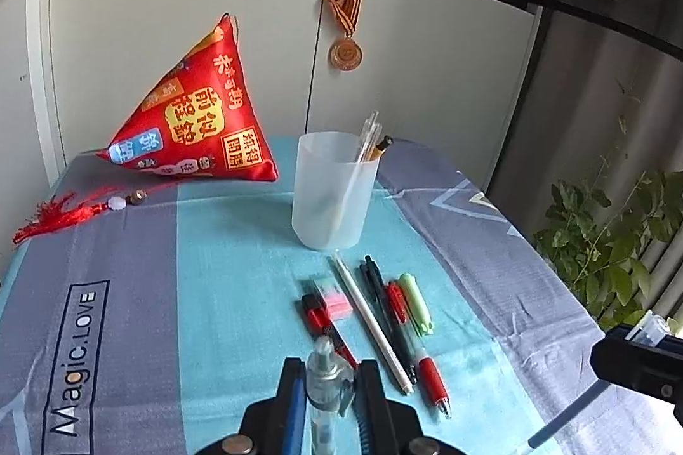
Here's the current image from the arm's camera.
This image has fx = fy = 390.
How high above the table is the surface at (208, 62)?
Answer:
~0.140 m
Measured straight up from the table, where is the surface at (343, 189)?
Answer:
~0.065 m
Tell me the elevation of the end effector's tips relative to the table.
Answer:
~0.117 m
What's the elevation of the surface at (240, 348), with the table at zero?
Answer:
~0.000 m
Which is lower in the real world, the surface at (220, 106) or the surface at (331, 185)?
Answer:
the surface at (331, 185)
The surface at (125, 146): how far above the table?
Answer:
~0.069 m
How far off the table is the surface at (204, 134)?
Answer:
~0.069 m
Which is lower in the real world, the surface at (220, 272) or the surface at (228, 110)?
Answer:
the surface at (220, 272)
